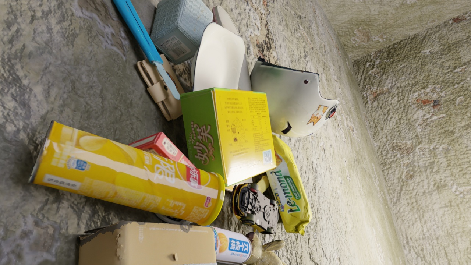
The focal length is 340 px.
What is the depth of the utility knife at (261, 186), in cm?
69.7
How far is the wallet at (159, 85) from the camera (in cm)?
60.6
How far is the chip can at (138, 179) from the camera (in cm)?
40.2
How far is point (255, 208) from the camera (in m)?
0.612
